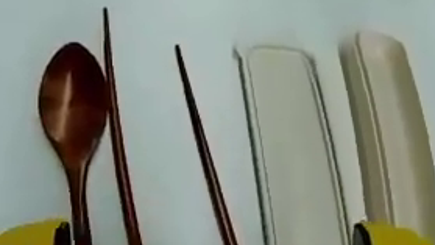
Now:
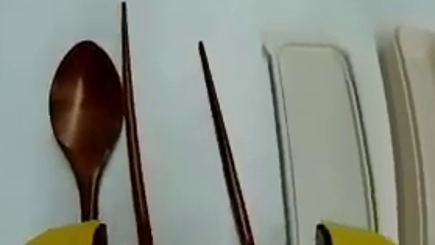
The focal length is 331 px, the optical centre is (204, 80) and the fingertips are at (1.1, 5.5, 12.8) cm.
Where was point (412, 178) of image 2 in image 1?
[376, 172]
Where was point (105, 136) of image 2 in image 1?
[92, 130]
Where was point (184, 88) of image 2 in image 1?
[162, 87]
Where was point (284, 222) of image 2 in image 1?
[259, 211]
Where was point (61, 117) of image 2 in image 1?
[50, 114]
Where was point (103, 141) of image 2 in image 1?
[91, 135]
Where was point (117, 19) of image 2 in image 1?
[99, 23]
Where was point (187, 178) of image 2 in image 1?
[168, 170]
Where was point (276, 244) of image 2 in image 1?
[253, 231]
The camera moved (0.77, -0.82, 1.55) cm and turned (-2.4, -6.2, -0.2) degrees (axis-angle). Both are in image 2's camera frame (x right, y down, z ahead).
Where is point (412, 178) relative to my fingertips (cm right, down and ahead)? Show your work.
Same point in image 1: (376, 172)
Lens distortion: too large to triangulate
Depth ≈ 16.4 cm
Right of the camera ≈ 12.4 cm
Down from the camera ≈ 5.9 cm
Offset = (right, down, depth) − fingertips = (12.4, 5.9, 16.4) − (1.1, 5.5, 12.8) = (11.3, 0.4, 3.6) cm
If I closed now, would that point be between the fingertips? no
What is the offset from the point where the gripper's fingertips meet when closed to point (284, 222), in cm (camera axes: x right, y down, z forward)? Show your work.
Same point in image 1: (259, 211)
Lens distortion: too large to triangulate
Depth ≈ 15.7 cm
Right of the camera ≈ 4.1 cm
Down from the camera ≈ 7.4 cm
Offset = (right, down, depth) − fingertips = (4.1, 7.4, 15.7) − (1.1, 5.5, 12.8) = (3.0, 1.9, 2.9) cm
If I closed now, would that point be between the fingertips? no
